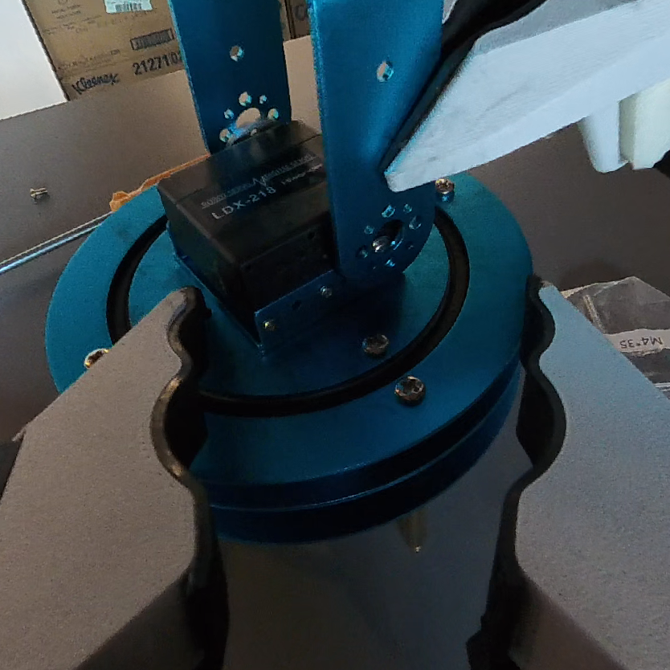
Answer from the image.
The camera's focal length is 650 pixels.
Q: Tell me how far into the scene the point at x=80, y=157 sits, measured from the camera.
A: about 14 inches
Q: How far into the scene is the point at x=104, y=436, counting from the camera?
A: about 4 inches
Q: Which of the point at x=515, y=320 and the point at x=53, y=213 is the camera farther from?
A: the point at x=53, y=213
Q: Judging from the image, how far is the point at x=80, y=157 from the point at x=104, y=436?
A: about 12 inches
Q: How far back from the lens is the point at x=218, y=58?
A: about 6 inches
Q: What distance is there between the point at x=53, y=213 and the point at x=515, y=320?
A: about 10 inches
